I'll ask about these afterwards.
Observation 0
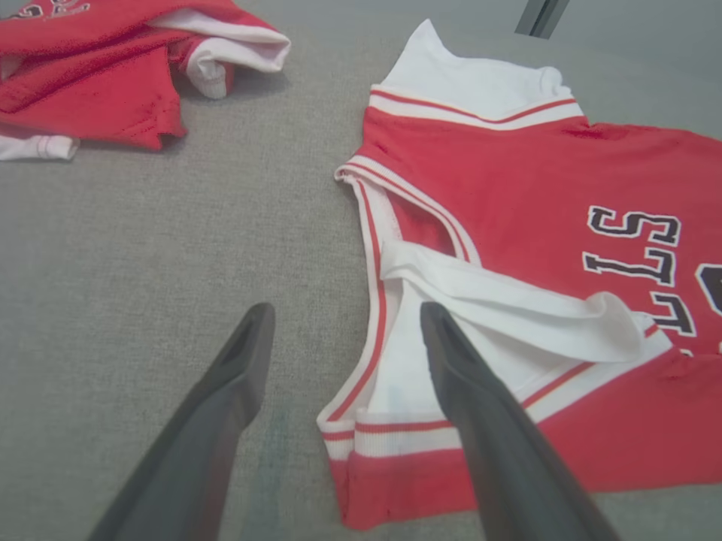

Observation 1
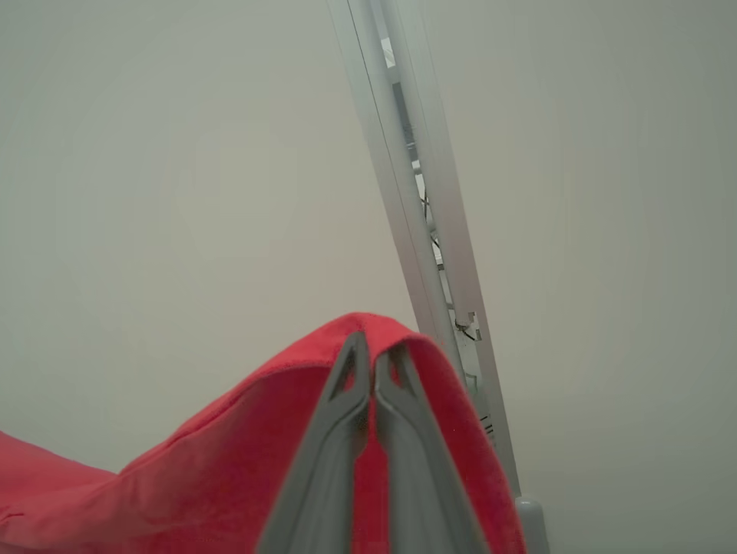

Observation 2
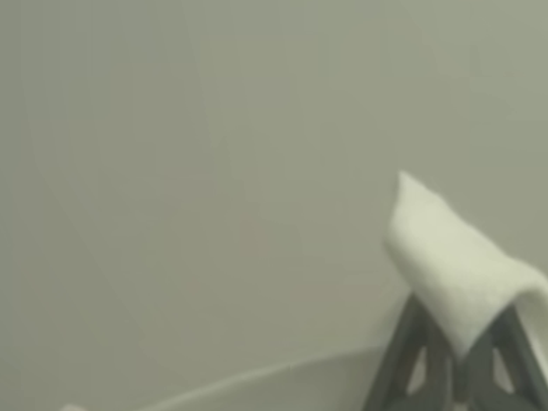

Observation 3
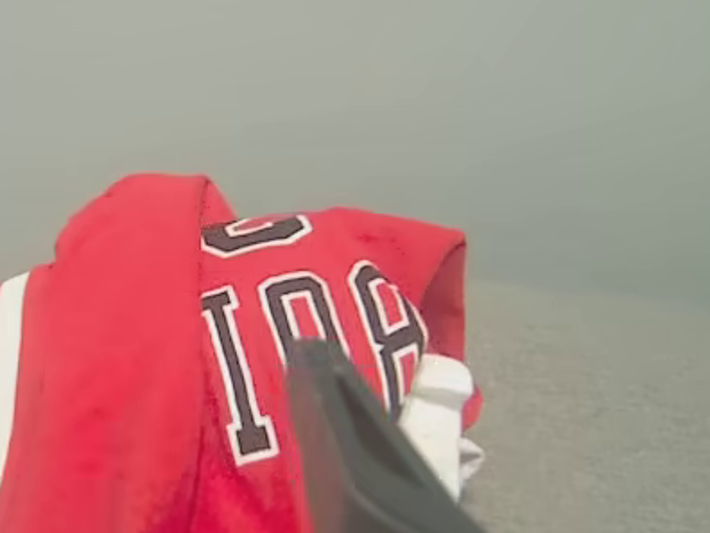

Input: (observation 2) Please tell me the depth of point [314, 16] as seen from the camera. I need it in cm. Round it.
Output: About 36 cm from the camera.
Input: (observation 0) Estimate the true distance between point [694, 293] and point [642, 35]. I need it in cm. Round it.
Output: It comes to 69 cm.
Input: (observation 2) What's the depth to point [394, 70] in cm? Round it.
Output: Its depth is about 37 cm.
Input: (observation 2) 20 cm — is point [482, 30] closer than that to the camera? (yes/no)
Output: No.
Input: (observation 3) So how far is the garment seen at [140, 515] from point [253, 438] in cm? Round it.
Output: Just about 4 cm.
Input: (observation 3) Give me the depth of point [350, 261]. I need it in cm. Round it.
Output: About 30 cm from the camera.
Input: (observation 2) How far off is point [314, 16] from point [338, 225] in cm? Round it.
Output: Estimated: 11 cm.
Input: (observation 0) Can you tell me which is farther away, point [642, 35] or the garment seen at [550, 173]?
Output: Point [642, 35] is deeper.
